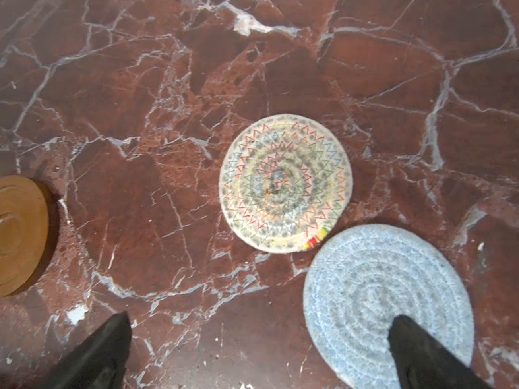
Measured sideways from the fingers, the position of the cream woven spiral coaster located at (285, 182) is 21 millimetres to the right.
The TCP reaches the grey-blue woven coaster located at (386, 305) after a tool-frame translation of 87 millimetres to the right, 70 millimetres down and 65 millimetres forward.
